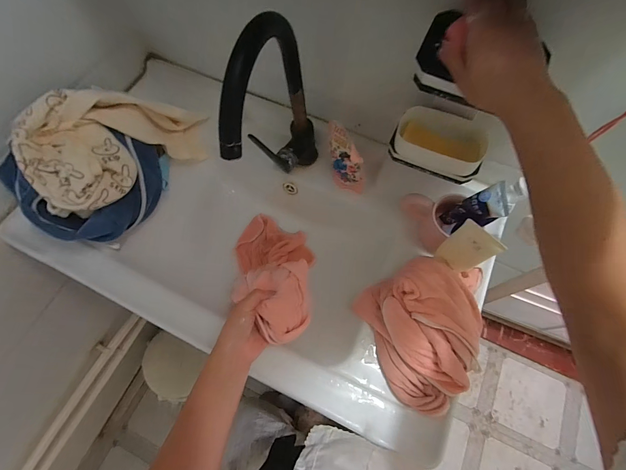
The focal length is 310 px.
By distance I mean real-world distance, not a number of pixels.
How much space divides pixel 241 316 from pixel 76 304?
0.593m

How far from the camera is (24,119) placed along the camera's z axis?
0.439 m

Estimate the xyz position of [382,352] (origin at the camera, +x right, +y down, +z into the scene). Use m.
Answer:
(0.107, 0.183, 0.484)

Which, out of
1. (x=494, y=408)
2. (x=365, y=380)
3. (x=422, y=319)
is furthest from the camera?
(x=494, y=408)

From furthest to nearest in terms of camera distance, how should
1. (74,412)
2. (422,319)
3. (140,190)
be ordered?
(74,412), (140,190), (422,319)

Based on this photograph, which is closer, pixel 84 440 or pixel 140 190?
pixel 140 190

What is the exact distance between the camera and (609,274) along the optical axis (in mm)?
244

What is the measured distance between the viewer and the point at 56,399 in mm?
807

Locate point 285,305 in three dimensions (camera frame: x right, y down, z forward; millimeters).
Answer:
(-39, 100, 441)

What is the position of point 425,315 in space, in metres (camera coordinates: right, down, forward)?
(0.155, 0.110, 0.428)

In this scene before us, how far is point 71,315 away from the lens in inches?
29.84

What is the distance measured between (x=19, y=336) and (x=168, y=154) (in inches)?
19.86

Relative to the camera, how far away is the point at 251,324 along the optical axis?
41.8cm

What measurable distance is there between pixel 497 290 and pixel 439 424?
29.22 inches

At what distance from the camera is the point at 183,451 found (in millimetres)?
330

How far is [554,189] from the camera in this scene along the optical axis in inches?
10.62

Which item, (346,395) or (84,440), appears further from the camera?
(84,440)

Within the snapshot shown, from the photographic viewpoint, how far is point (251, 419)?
64.5 cm

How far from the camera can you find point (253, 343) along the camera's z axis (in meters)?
0.421

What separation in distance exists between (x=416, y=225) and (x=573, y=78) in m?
0.285

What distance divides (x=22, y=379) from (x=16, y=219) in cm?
40.4

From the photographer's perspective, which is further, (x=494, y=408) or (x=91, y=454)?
(x=494, y=408)

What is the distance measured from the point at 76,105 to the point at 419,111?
50.8 centimetres
